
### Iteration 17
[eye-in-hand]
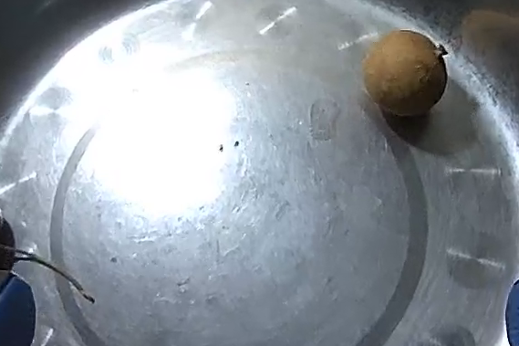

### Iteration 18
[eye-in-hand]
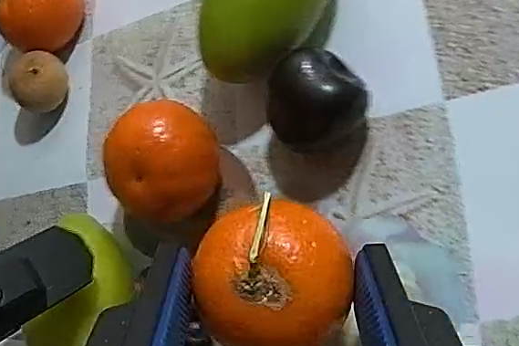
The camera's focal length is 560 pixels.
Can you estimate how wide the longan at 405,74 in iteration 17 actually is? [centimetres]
Approximately 2.5 cm.
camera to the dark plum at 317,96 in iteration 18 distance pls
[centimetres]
Approximately 14.7 cm.
